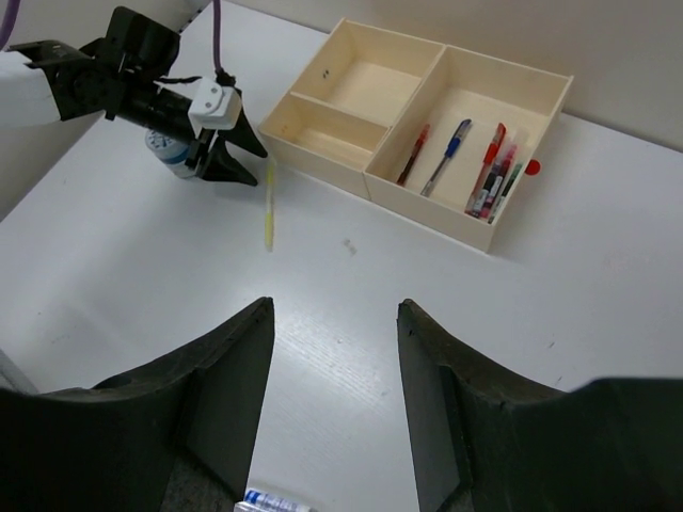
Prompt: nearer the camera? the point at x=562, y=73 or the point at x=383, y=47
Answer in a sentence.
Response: The point at x=562, y=73 is closer to the camera.

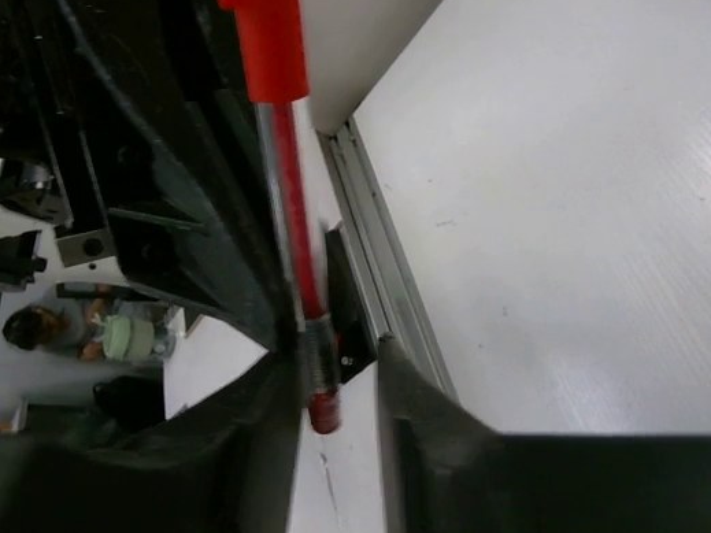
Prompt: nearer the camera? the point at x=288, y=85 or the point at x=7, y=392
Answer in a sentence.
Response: The point at x=288, y=85 is closer to the camera.

